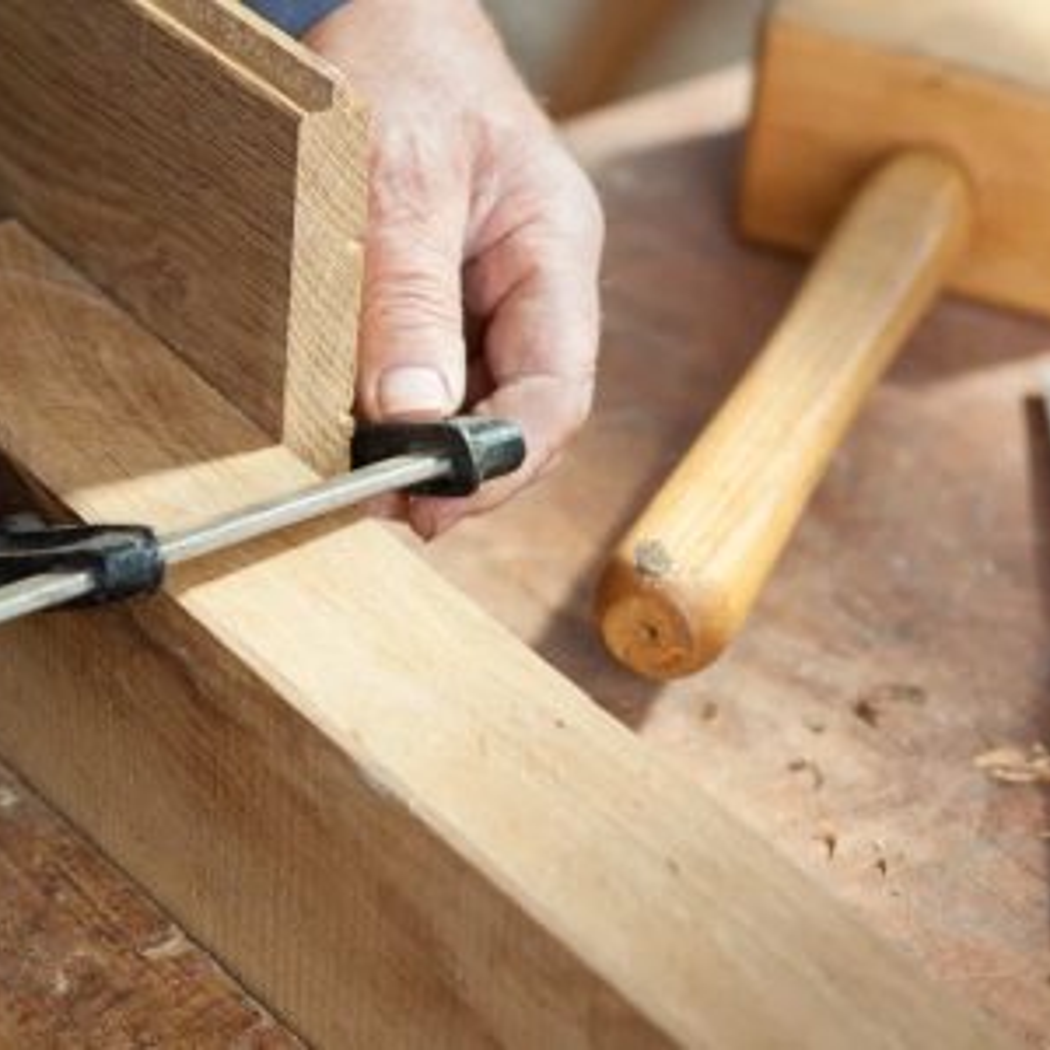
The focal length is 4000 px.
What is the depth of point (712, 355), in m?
1.414
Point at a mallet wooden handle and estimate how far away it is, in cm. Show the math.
Position in the image: (782, 425)
Opposite edges: (628, 663), (943, 159)
Span in pixels = sqrt((943 - 628)^2 + (663 - 159)^2) = 594 px
Real span: about 19.0 cm
Distance from the camera = focal length * real span / span in pixels = 4000 * 19.0 / 594 = 127.9 cm
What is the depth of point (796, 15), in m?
1.430
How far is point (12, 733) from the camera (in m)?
1.194
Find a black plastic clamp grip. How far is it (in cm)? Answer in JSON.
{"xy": [54, 554], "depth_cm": 108.6}
